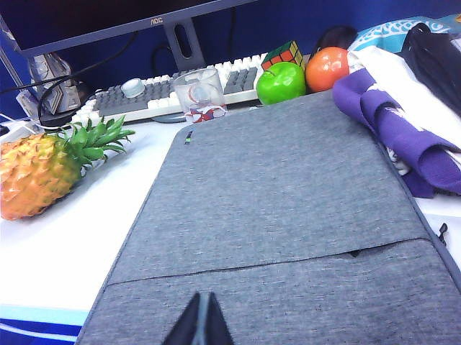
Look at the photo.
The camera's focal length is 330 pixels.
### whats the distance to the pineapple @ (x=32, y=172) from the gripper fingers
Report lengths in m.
0.423 m

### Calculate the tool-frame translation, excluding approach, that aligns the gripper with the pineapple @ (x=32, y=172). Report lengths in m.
left: 0.262 m, down: 0.145 m

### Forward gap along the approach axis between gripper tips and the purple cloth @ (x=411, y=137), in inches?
8.3 in

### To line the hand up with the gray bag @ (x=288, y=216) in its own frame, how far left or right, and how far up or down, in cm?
right: 5.6 cm, down: 11.6 cm

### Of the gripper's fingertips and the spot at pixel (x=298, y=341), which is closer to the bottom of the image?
the spot at pixel (x=298, y=341)

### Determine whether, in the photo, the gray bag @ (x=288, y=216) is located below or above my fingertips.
above

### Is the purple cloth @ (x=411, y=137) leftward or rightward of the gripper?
right

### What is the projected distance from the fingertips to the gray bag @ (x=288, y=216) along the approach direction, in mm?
180 mm

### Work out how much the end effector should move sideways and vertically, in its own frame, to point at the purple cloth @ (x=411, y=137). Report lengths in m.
right: 0.164 m, down: 0.048 m

